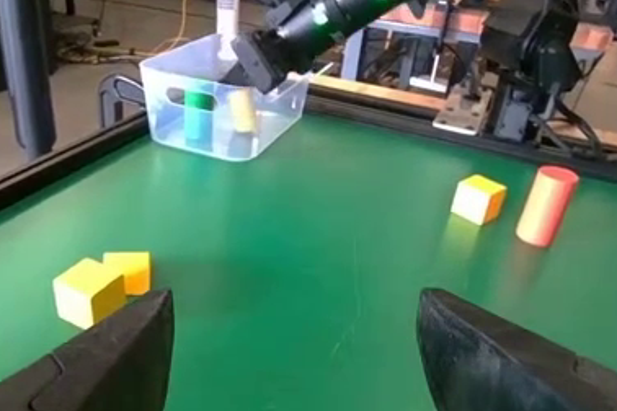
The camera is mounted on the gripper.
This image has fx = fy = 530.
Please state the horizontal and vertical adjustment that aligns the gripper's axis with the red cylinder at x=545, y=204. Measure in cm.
In gripper coordinates, pointing the fingers straight at the red cylinder at x=545, y=204 calls for a shift of 22.2 centimeters to the right and 7.4 centimeters down.

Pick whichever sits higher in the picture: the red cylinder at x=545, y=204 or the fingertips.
In the picture, the red cylinder at x=545, y=204 appears higher than the fingertips.

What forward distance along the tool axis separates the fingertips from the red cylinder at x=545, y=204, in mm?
Estimated 304 millimeters.

